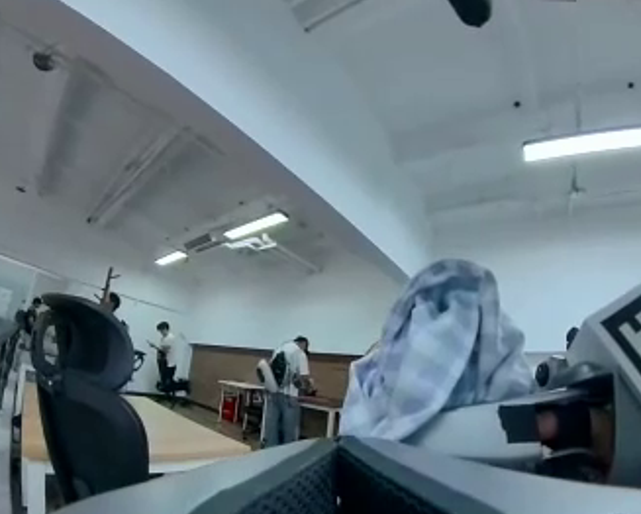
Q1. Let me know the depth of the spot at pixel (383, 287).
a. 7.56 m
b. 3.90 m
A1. b

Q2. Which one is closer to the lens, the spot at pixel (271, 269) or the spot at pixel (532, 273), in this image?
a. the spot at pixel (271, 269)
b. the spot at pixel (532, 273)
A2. b

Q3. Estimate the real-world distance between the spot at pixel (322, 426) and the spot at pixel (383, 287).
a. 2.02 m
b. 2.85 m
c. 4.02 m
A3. a

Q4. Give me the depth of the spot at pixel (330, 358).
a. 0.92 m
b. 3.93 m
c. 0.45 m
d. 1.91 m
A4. b

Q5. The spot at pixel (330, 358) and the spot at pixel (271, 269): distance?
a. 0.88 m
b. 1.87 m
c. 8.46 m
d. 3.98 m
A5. b

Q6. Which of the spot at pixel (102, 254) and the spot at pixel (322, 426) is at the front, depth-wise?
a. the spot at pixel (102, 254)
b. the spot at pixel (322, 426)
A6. b

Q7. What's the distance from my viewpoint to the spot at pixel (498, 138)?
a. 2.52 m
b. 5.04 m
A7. a

